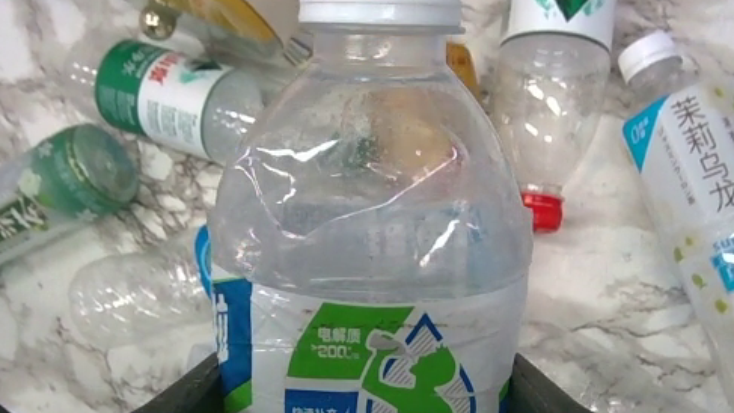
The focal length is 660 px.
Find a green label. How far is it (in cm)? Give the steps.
Pixel: (131, 56)
Edge pixels: (113, 126), (137, 43)
Size in pixels = sqrt((137 - 113)^2 + (126 - 43)^2) = 86 px
True size ≈ 5.7 cm
Depth = focal length * true size / size in pixels = 660 * 5.7 / 86 = 43.7 cm
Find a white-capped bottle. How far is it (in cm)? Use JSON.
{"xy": [731, 229], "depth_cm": 31.4}
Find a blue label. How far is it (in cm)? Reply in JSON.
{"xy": [642, 124], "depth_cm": 33.7}
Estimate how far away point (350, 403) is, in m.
0.116
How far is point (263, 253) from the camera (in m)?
0.111
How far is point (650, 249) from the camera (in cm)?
38.3
